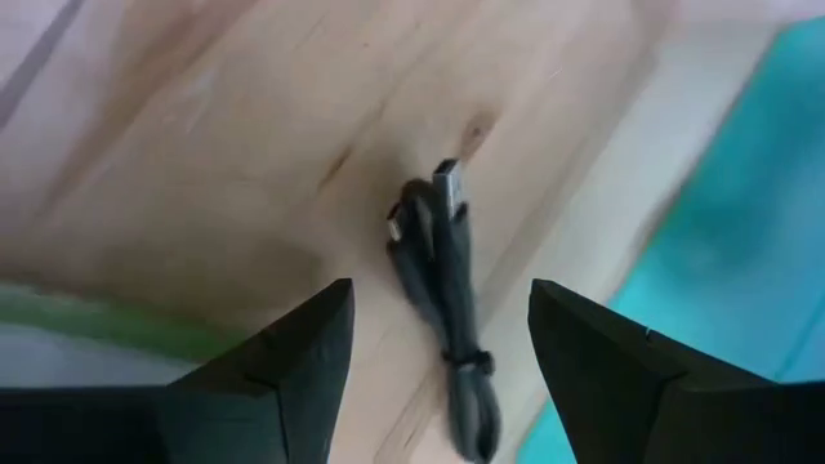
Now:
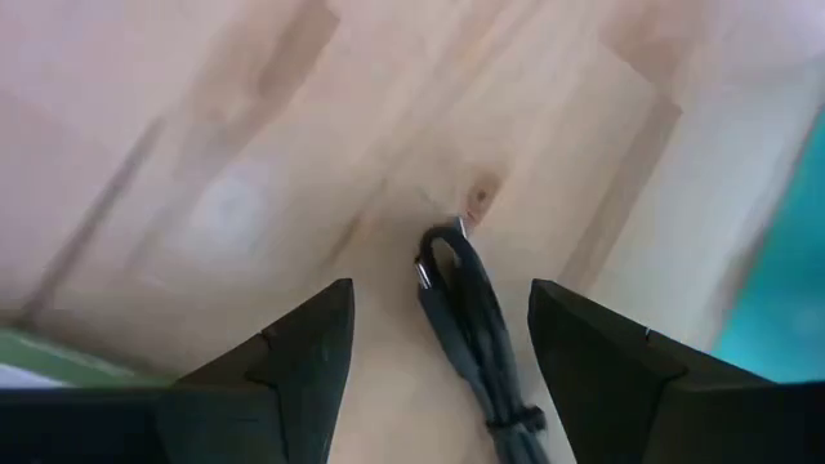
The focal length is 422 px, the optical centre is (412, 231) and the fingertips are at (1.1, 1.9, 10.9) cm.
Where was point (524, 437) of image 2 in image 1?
[474, 377]
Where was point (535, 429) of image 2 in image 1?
[486, 373]
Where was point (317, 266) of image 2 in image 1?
[302, 200]
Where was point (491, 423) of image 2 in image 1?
[446, 355]
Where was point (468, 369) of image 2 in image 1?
[432, 317]
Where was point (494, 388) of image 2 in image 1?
[453, 330]
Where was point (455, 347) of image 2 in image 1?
[421, 300]
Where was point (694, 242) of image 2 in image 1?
[634, 190]
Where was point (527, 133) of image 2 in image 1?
[527, 70]
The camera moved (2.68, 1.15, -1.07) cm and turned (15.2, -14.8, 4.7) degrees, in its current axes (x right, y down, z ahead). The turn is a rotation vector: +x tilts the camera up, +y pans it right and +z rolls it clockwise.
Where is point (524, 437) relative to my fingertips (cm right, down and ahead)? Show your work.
Match in image 1: (474, 377)
Lens distortion: small
Without the rotation = (474, 377) rotated by (-15.2, 14.8, -4.7) degrees = (633, 527)
Parallax in x = 633 - 524 = 109 px
Pixels from centre = 633 - 412 = 221 px
Depth = (focal length * move right - pixels from centre * move ahead) / parallax = (422 * 2.68 - 221 * (-1.07)) / 109 = (1130.96 - (-236.47)) / 109 = 1367.43 / 109 = 12.5 cm
Right of the camera = (x - centre x) * depth / focal length = (524 - 412) * 12.5 / 422 = 3.3 cm
Down from the camera = (y - centre y) * depth / focal length = (437 - 231) * 12.5 / 422 = 6.1 cm
From the fingertips = (right, down, depth) - fingertips = (3.3, 6.1, 12.5) - (1.1, 1.9, 10.9) = (2.2, 4.2, 1.6) cm
If I closed now, would that point be between the fingertips? no
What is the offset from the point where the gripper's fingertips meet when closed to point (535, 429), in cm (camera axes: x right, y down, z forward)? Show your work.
Match in image 1: (486, 373)
Lens distortion: small
Without the rotation = (486, 373) rotated by (-15.2, 14.8, -4.7) degrees = (648, 523)
Parallax in x = 648 - 535 = 113 px
Pixels from centre = 648 - 412 = 236 px
Depth = (focal length * move right - pixels from centre * move ahead) / parallax = (422 * 2.68 - 236 * (-1.07)) / 113 = (1130.96 - (-252.52)) / 113 = 1383.48 / 113 = 12.2 cm
Right of the camera = (x - centre x) * depth / focal length = (535 - 412) * 12.2 / 422 = 3.6 cm
Down from the camera = (y - centre y) * depth / focal length = (429 - 231) * 12.2 / 422 = 5.7 cm
From the fingertips = (right, down, depth) - fingertips = (3.6, 5.7, 12.2) - (1.1, 1.9, 10.9) = (2.5, 3.8, 1.3) cm
If I closed now, would that point be between the fingertips? no
